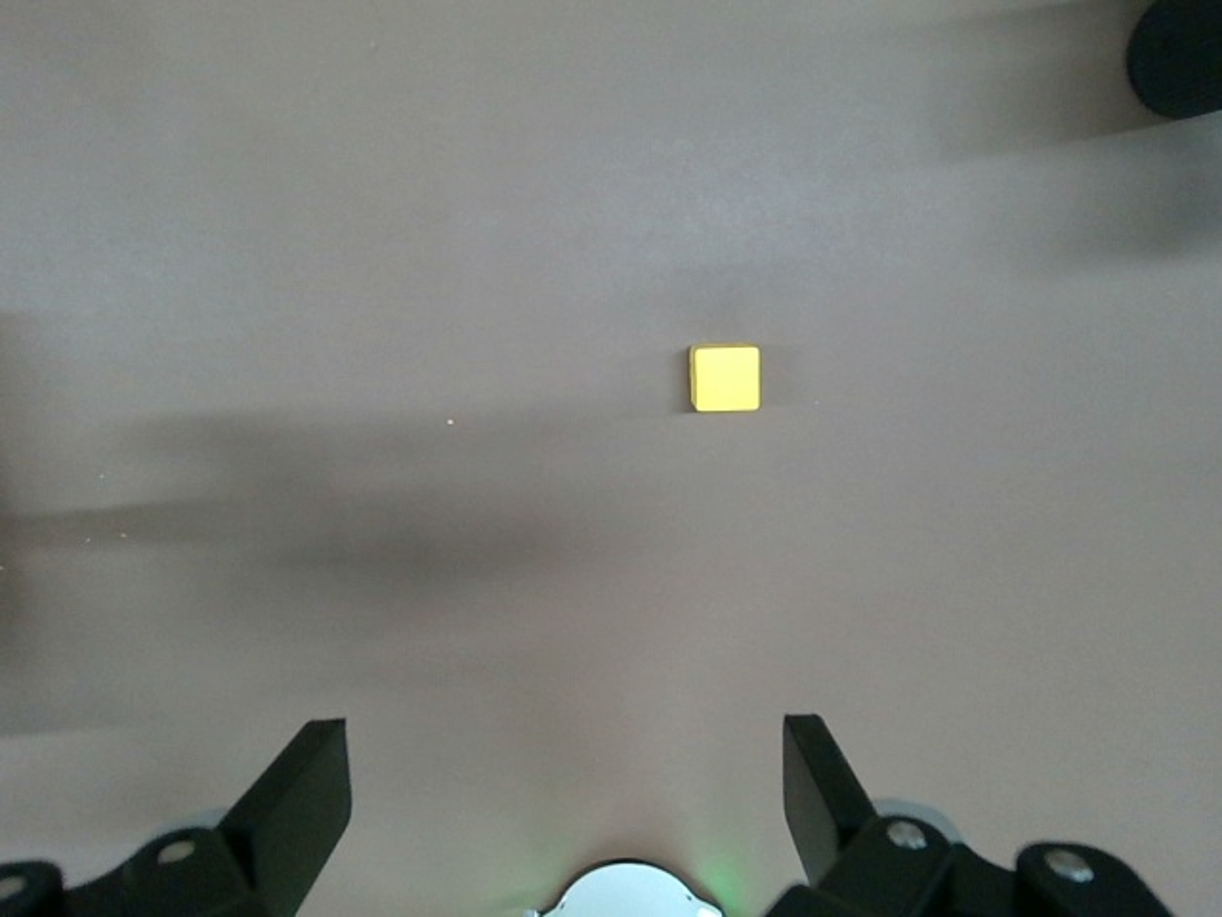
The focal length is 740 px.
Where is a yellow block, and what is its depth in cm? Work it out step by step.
Pixel: (722, 367)
Endpoints: (724, 344), (724, 411)
Apparent span = 411 - 344 = 67 px
Real span: about 5.2 cm
Depth = focal length * real span / apparent span = 740 * 5.2 / 67 = 57.4 cm
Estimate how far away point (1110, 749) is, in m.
0.695
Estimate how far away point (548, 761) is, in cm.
70.2
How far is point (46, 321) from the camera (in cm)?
61.3
